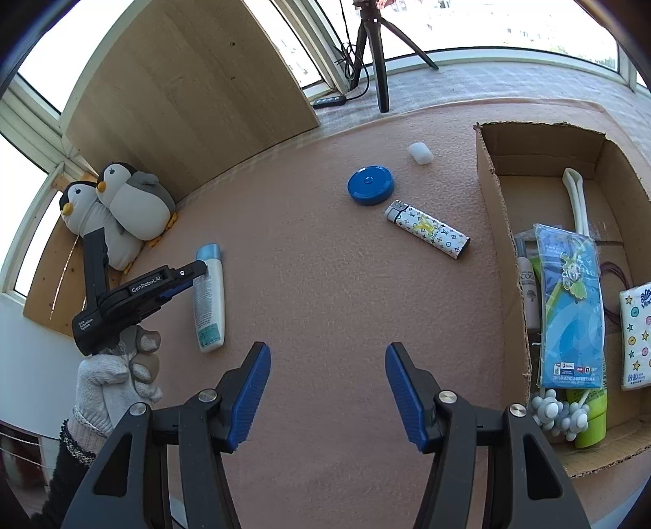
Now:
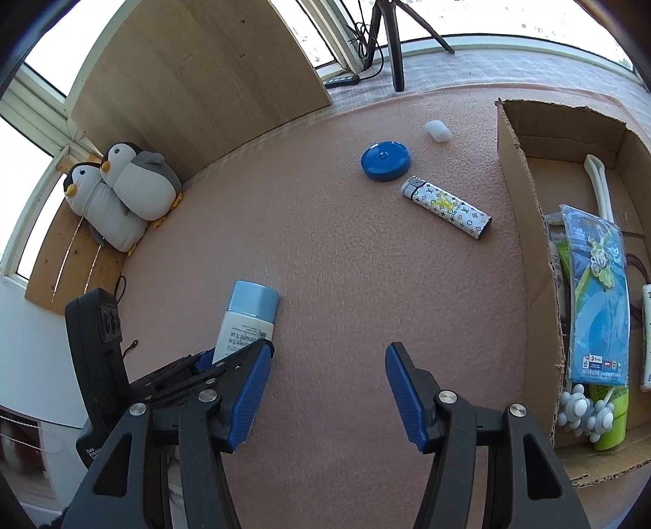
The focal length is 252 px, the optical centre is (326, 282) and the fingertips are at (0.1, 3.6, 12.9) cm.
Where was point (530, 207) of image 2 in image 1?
[503, 230]
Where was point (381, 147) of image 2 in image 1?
[366, 172]
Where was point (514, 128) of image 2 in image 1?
[491, 152]
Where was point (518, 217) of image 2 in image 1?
[495, 237]
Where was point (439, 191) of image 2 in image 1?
[421, 215]
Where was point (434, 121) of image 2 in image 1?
[417, 143]
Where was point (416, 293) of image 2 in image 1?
[399, 311]
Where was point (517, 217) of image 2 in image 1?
[494, 236]
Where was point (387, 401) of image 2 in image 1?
[377, 408]
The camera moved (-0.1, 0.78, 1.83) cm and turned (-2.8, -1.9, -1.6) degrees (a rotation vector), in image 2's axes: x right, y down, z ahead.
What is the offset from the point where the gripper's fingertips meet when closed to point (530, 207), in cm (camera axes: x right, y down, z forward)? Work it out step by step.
Match in image 1: (503, 230)
Lens distortion: too large to triangulate
Estimated depth ≈ 11.0 cm
Right of the camera ≈ 12.4 cm
Down from the camera ≈ -4.5 cm
Offset = (right, down, depth) − fingertips = (12.4, -4.5, 11.0) − (0.1, 3.6, 12.9) = (12.3, -8.1, -1.9) cm
Between the fingers? no
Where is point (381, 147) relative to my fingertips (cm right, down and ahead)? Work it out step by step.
Match in image 1: (366, 172)
Lens distortion: too large to triangulate
Estimated depth ≈ 22.7 cm
Right of the camera ≈ 5.6 cm
Down from the camera ≈ -13.9 cm
Offset = (right, down, depth) − fingertips = (5.6, -13.9, 22.7) − (0.1, 3.6, 12.9) = (5.5, -17.5, 9.8) cm
Between the fingers? no
